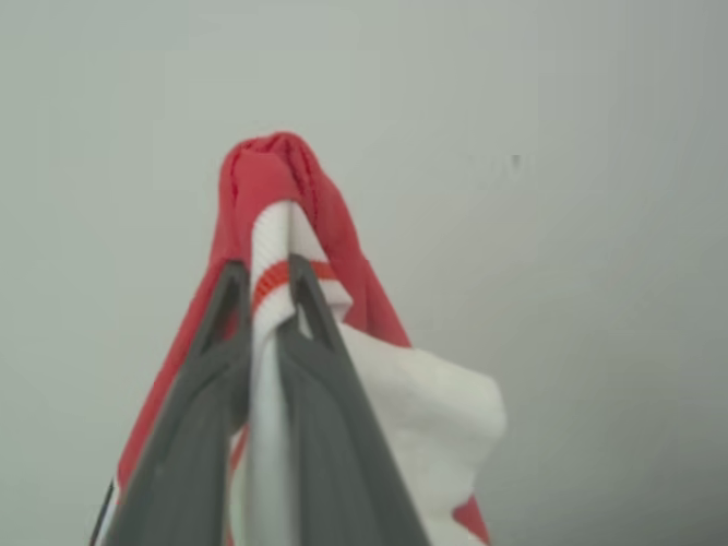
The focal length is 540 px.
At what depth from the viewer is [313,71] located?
343 mm

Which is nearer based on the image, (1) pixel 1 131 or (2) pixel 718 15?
(1) pixel 1 131

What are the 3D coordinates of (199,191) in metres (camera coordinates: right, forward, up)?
(-0.113, 0.350, 0.057)

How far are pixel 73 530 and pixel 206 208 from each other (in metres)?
0.299

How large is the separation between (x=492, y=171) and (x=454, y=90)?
0.203 ft

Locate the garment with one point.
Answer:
(281, 179)

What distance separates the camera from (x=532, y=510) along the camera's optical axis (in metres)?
0.469

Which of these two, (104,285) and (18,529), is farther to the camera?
(18,529)

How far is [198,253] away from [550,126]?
25.7 cm

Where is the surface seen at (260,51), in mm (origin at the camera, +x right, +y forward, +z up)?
(-67, 334, 145)

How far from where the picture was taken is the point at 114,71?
1.049 ft

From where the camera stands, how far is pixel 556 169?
0.389 metres

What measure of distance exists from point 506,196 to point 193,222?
0.219 m

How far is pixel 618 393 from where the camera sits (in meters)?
0.449

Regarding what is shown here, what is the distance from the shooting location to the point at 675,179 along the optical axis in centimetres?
40.5

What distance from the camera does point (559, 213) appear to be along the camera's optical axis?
398 mm

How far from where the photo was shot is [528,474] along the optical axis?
459 mm
